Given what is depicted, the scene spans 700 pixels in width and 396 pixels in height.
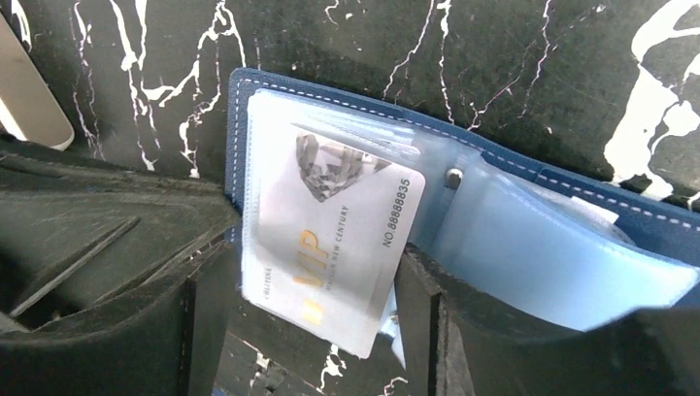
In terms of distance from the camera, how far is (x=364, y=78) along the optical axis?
5.84 inches

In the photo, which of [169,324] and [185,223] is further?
[185,223]

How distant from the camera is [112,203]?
14.0cm

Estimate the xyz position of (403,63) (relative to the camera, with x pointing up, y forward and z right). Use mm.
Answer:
(44, 140, 18)

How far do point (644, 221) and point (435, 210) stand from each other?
0.190ft

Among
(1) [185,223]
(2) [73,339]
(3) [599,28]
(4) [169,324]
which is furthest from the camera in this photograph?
(1) [185,223]

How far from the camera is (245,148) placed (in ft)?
0.51

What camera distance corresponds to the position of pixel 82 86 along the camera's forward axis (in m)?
0.22

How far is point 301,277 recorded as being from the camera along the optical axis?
0.16m

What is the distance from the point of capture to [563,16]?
0.12m

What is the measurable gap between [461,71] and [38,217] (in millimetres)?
144

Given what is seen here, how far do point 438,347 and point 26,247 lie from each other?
0.14 metres

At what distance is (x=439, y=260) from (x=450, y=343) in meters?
0.06

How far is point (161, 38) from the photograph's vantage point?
0.606ft

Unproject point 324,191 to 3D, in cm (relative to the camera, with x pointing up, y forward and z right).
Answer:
(0.2, 13.7, -0.8)

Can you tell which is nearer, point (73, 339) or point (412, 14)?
point (73, 339)

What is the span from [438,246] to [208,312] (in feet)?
0.24

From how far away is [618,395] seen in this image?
41 mm

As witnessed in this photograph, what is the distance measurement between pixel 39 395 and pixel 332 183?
95mm

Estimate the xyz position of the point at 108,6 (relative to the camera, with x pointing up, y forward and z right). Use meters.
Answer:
(0.090, 0.192, -0.113)

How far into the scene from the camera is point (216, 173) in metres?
0.20

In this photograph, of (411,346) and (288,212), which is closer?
(411,346)

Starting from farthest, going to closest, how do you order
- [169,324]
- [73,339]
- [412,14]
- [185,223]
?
[185,223] > [412,14] > [169,324] > [73,339]
